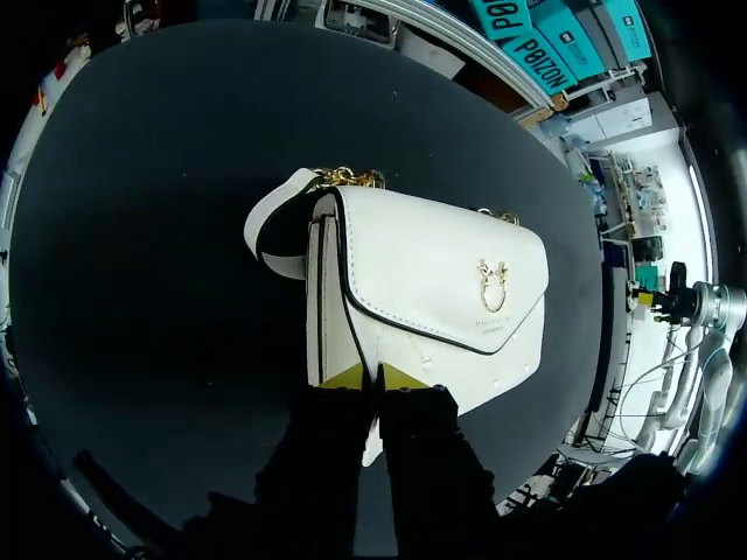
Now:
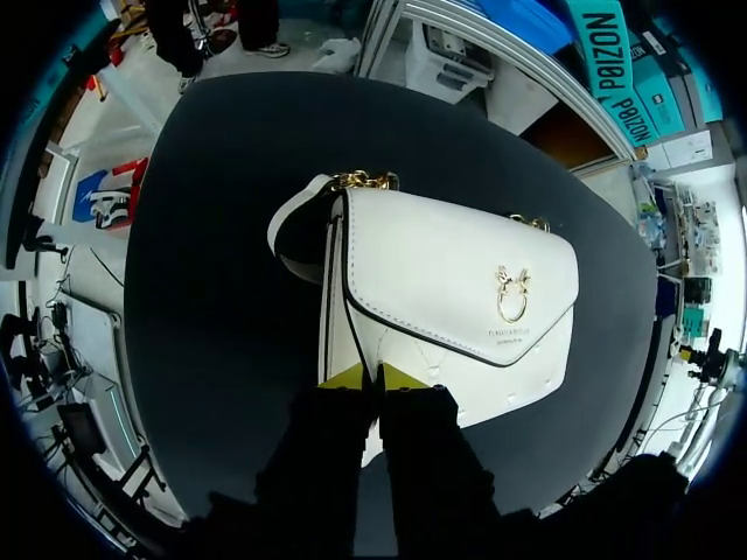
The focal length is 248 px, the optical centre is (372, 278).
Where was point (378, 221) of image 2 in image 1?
moved
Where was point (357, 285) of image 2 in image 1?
moved
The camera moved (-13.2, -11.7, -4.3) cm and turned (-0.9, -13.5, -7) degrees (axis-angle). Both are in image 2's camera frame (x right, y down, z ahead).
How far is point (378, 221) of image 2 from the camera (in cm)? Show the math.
Same point in image 1: it moved, so can't triangulate
Depth by eye ≈ 11.0 cm
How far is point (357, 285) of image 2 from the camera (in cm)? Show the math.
Same point in image 1: it moved, so can't triangulate
Depth by eye ≈ 10.4 cm
